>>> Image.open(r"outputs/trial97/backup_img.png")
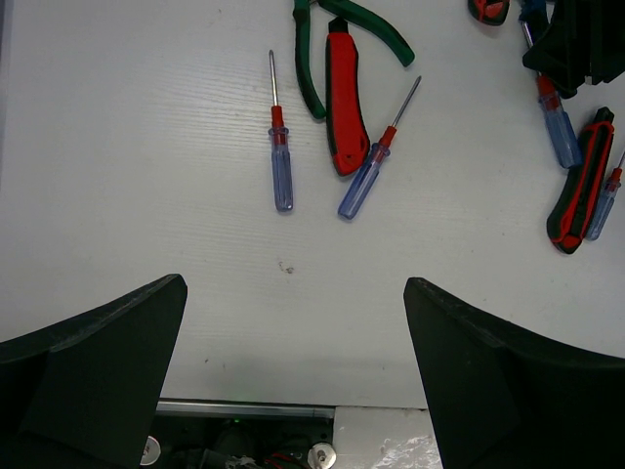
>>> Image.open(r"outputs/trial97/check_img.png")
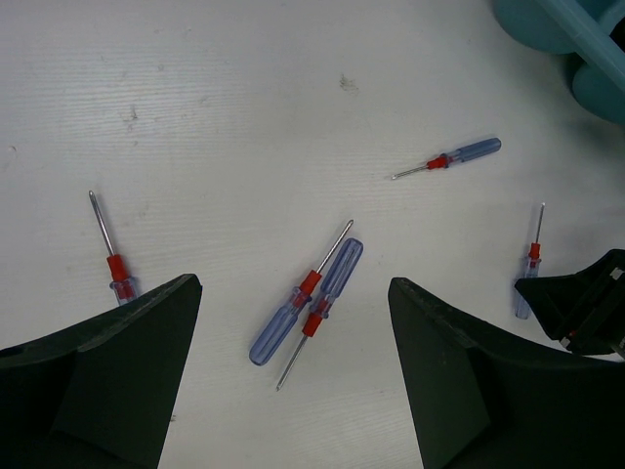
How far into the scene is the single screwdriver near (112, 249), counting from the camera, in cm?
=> The camera is 32.3 cm from the single screwdriver near (112, 249).
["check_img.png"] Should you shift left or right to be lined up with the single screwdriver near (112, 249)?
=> Looks like left.
